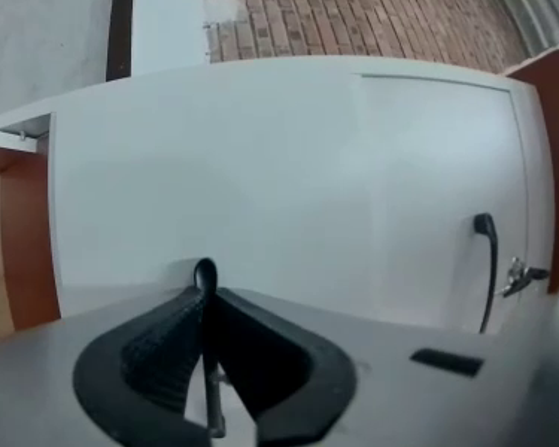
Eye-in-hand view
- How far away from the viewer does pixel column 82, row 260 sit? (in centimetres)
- It's 9.9 cm away.
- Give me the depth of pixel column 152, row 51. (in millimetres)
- The camera is 500 mm from pixel column 152, row 51.
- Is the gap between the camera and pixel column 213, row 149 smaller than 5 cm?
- Nope.
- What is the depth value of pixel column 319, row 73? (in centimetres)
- 11.4 cm, roughly.
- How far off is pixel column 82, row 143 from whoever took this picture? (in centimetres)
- That's 8.8 cm.
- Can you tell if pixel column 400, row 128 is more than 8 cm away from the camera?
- Yep.
